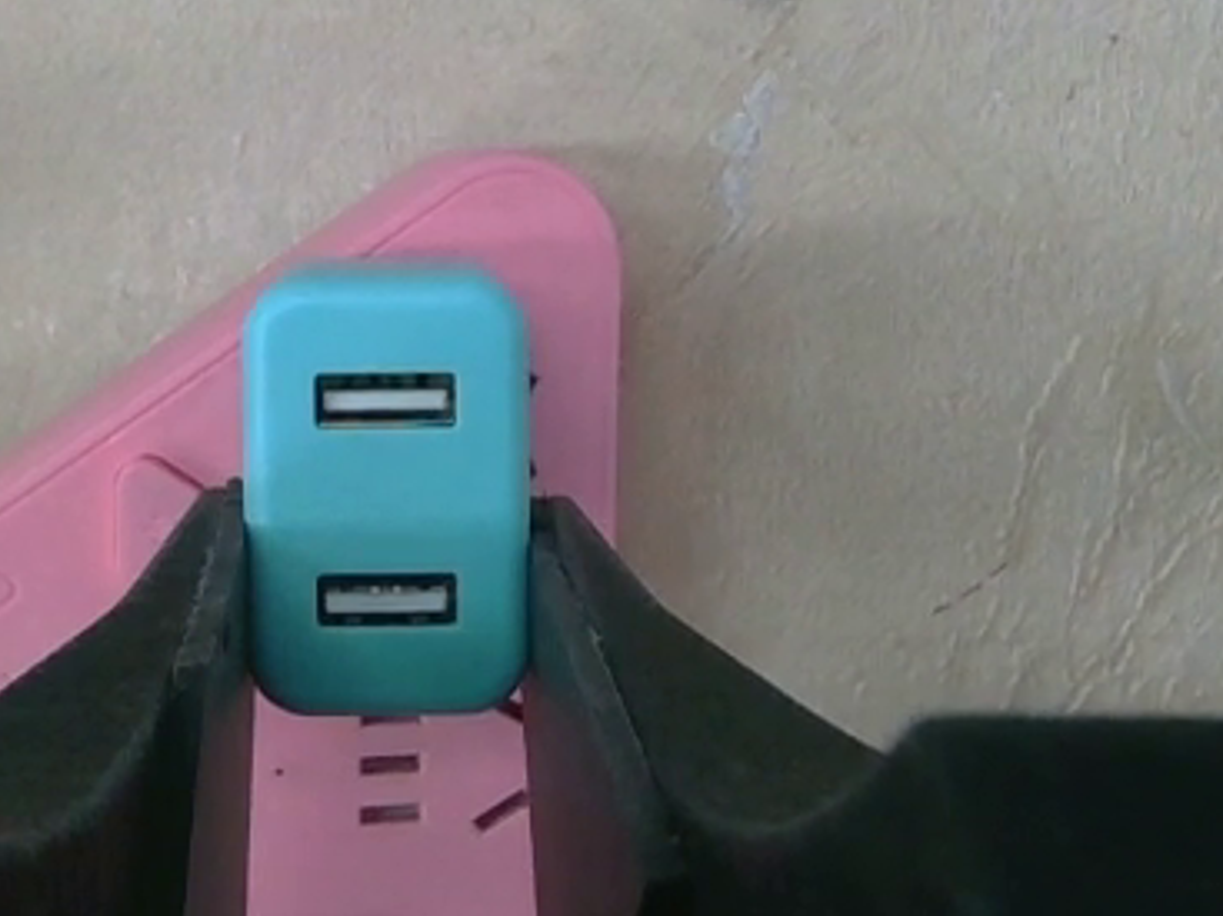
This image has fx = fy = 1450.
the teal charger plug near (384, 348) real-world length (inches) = 1.6
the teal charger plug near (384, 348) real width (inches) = 1.0
